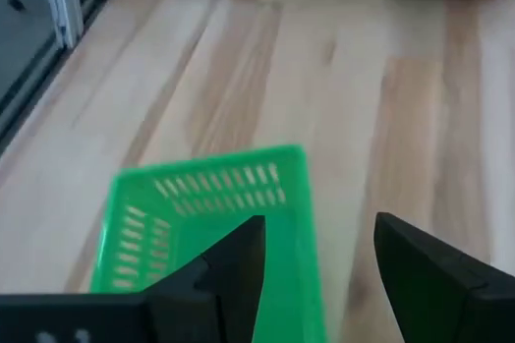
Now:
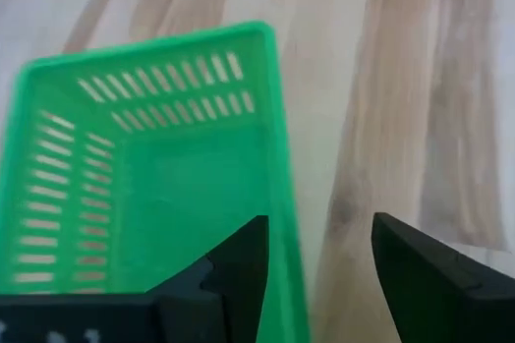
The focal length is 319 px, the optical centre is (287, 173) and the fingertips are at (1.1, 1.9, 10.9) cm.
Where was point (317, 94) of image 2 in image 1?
[337, 186]
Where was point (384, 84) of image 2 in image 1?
[394, 179]
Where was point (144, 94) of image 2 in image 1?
[200, 191]
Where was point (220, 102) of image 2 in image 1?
[259, 196]
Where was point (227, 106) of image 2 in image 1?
[264, 198]
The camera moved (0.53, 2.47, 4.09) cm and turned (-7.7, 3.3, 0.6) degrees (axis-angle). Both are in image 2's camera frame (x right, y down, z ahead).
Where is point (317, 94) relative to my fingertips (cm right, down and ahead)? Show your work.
In image 1: (337, 186)
Lens distortion: small
Without the rotation = (337, 186) rotated by (7.7, -3.3, -0.6) degrees = (318, 143)
Disparity in y = 143 - 94 = 49 px
Pixels from centre = 143 - 173 = -30 px
Depth = (focal length * move down - pixels from centre * move ahead) / disparity = (319 * 2.47 - (-30) * 4.09) / 49 = (787.93 - (-122.7)) / 49 = 910.63 / 49 = 18.6 cm
Right of the camera = (x - centre x) * depth / focal length = (317 - 287) * 18.6 / 319 = 1.7 cm
Down from the camera = (y - centre y) * depth / focal length = (94 - 173) * 18.6 / 319 = -4.6 cm
Offset = (right, down, depth) - fingertips = (1.7, -4.6, 18.6) - (1.1, 1.9, 10.9) = (0.6, -6.5, 7.7) cm
If I closed now, would that point be between the fingertips? no
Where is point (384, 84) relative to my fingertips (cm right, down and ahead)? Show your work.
In image 1: (394, 179)
Lens distortion: small
Without the rotation = (394, 179) rotated by (7.7, -3.3, -0.6) degrees = (374, 135)
Disparity in y = 135 - 84 = 51 px
Pixels from centre = 135 - 173 = -38 px
Depth = (focal length * move down - pixels from centre * move ahead) / disparity = (319 * 2.47 - (-38) * 4.09) / 51 = (787.93 - (-155.42)) / 51 = 943.35 / 51 = 18.5 cm
Right of the camera = (x - centre x) * depth / focal length = (384 - 287) * 18.5 / 319 = 5.6 cm
Down from the camera = (y - centre y) * depth / focal length = (84 - 173) * 18.5 / 319 = -5.2 cm
Offset = (right, down, depth) - fingertips = (5.6, -5.2, 18.5) - (1.1, 1.9, 10.9) = (4.5, -7.1, 7.6) cm
If I closed now, would that point be between the fingertips? no
